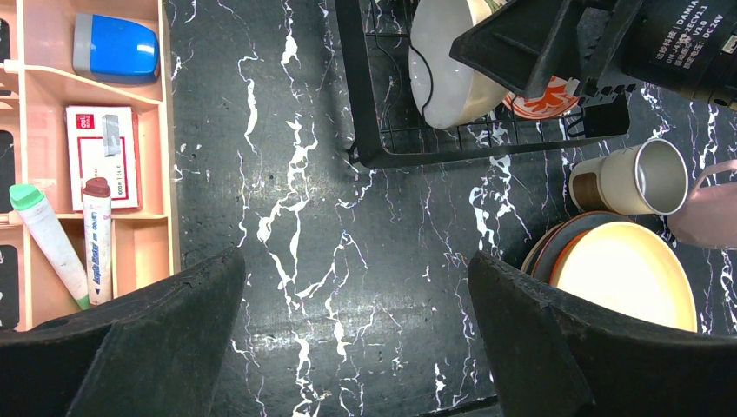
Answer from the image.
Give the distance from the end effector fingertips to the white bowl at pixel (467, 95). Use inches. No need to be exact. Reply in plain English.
About 7 inches.
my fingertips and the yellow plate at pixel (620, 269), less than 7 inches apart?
no
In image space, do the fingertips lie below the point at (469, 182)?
Yes.
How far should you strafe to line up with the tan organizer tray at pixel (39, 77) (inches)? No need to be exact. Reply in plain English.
From here, 7 inches left.
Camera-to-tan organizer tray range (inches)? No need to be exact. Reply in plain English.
Around 8 inches.
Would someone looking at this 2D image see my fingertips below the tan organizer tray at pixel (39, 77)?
Yes.
